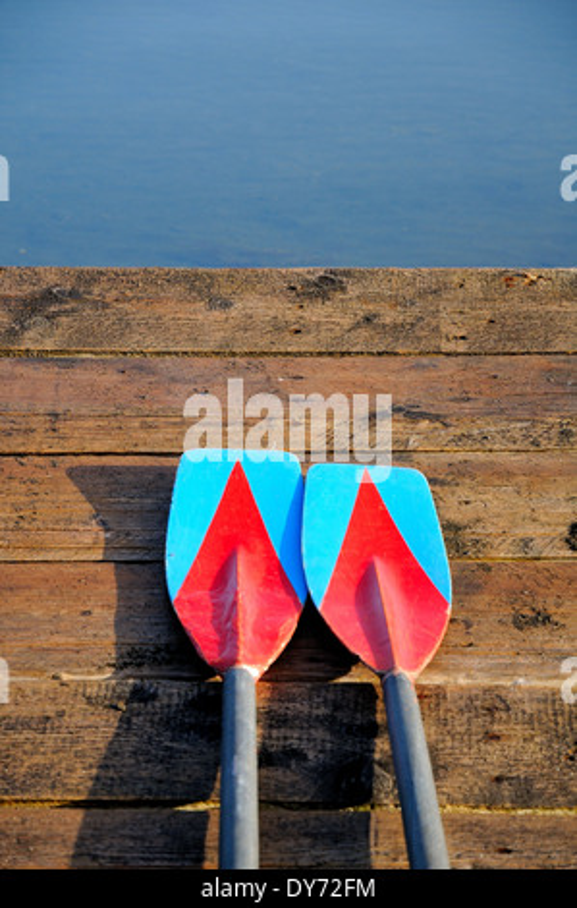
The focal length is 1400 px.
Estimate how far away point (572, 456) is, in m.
2.02
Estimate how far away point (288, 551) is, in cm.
184.2
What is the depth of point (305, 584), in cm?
179.4
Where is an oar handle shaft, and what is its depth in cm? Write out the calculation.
Location: (413, 775)
Endpoints: (396, 675), (431, 868)
Apparent size = sqrt((431 - 396)^2 + (868 - 675)^2) = 196 px
Real size ≈ 21.5 cm
Depth = focal length * real size / apparent size = 1400 * 21.5 / 196 = 153.6 cm
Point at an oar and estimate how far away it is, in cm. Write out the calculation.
Location: (236, 601)
Endpoints: (236, 451), (240, 868)
Apparent size = sqrt((240 - 236)^2 + (868 - 451)^2) = 417 px
Real size ≈ 53.8 cm
Depth = focal length * real size / apparent size = 1400 * 53.8 / 417 = 180.6 cm
